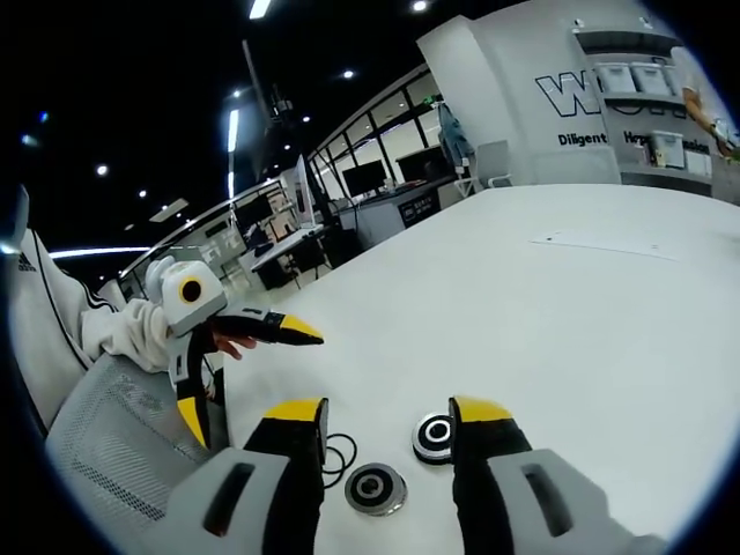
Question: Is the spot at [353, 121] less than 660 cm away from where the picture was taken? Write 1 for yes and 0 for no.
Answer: 1

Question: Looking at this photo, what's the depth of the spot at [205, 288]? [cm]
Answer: About 20.8 cm from the camera.

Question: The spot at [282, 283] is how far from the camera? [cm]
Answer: Depth: 364.2 cm.

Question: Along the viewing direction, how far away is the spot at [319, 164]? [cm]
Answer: 486.4 cm, roughly.

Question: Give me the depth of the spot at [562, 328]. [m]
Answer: 0.201 m, roughly.

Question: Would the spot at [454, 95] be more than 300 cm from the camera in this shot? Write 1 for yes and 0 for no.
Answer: 0

